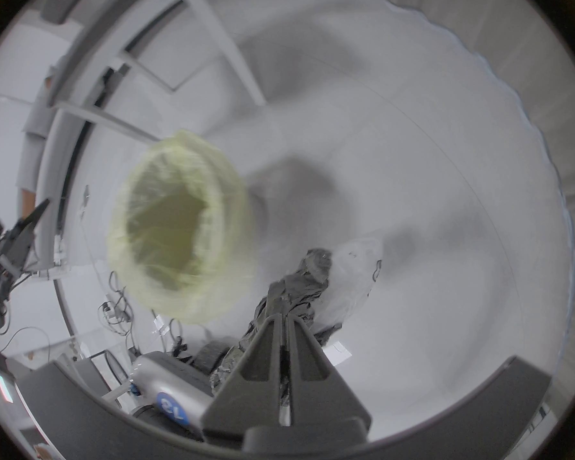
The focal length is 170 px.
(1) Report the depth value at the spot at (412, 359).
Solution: 36.5 cm
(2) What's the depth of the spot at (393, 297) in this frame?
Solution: 42.1 cm
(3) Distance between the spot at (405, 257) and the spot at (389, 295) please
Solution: 11.6 cm
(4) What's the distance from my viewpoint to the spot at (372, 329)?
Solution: 42.0 cm
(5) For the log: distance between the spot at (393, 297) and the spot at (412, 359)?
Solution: 23.0 cm
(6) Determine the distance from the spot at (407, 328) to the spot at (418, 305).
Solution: 7.6 cm
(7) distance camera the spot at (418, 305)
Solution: 39.4 cm
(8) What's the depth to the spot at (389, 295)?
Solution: 42.4 cm
